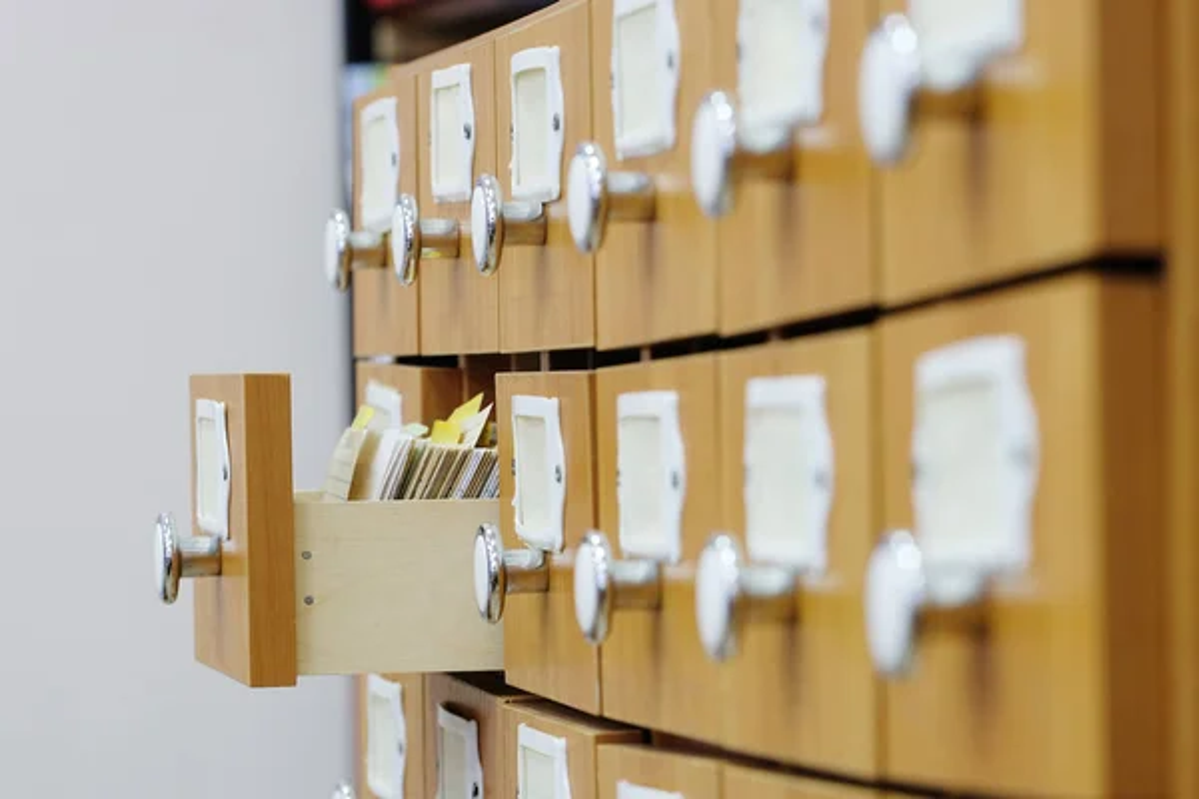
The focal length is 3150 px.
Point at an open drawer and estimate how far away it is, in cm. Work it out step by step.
Location: (314, 560)
Edges: (194, 480), (498, 668)
Apparent size = √((498 - 194)² + (668 - 480)²) = 357 px
True size ≈ 14.7 cm
Depth = focal length · true size / apparent size = 3150 · 14.7 / 357 = 129.7 cm
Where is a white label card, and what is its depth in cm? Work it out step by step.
Location: (974, 458)
Edges: (974, 574), (976, 338)
Apparent size = √((976 - 974)² + (574 - 338)²) = 236 px
True size ≈ 6.2 cm
Depth = focal length · true size / apparent size = 3150 · 6.2 / 236 = 82.8 cm
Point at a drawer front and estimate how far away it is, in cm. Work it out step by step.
Location: (828, 546)
Edges: (804, 338), (808, 766)
Apparent size = √((808 - 804)² + (766 - 338)²) = 428 px
True size ≈ 12.7 cm
Depth = focal length · true size / apparent size = 3150 · 12.7 / 428 = 93.5 cm
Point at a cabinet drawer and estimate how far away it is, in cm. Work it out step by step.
Location: (1024, 542)
Edges: (1020, 794), (1032, 286)
Apparent size = √((1032 - 1020)² + (794 - 286)²) = 508 px
True size ≈ 13.0 cm
Depth = focal length · true size / apparent size = 3150 · 13.0 / 508 = 80.6 cm
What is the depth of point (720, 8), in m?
1.005
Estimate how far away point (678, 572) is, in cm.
104.9
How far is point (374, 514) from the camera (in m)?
1.299
